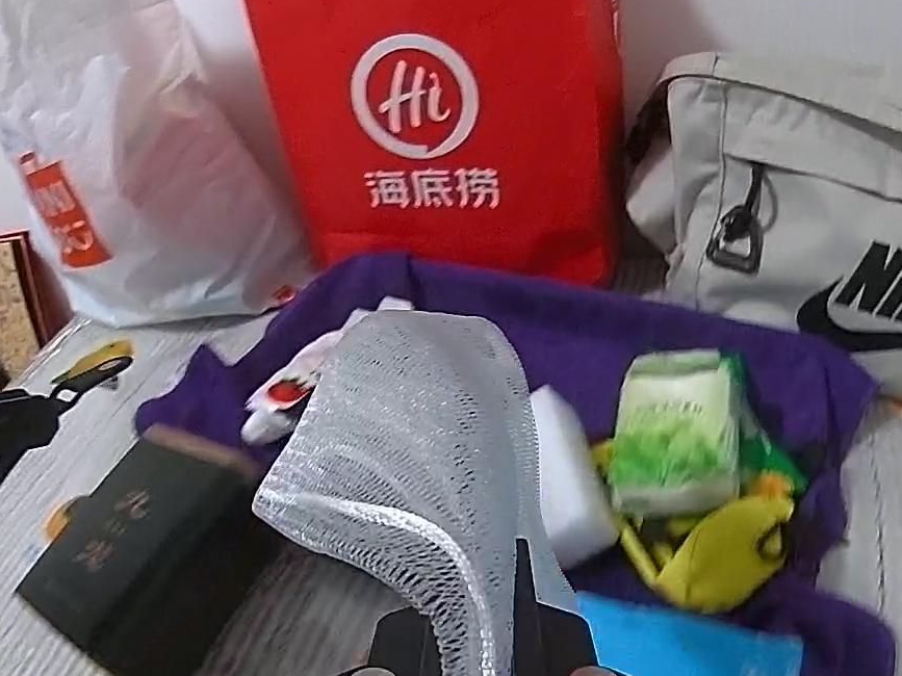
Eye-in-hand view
- Between the green tissue pack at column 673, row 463 and the image centre, which has the smaller pixel x-coordinate, the object or the centre?
- the centre
- Turning the picture 90 degrees anticlockwise into portrait, which half would hold the green tissue pack, the top or bottom?
- top
- To protect a centred gripper from the grey Nike bag at column 864, row 209, on which side should a bumper pad go, left or right?
- right
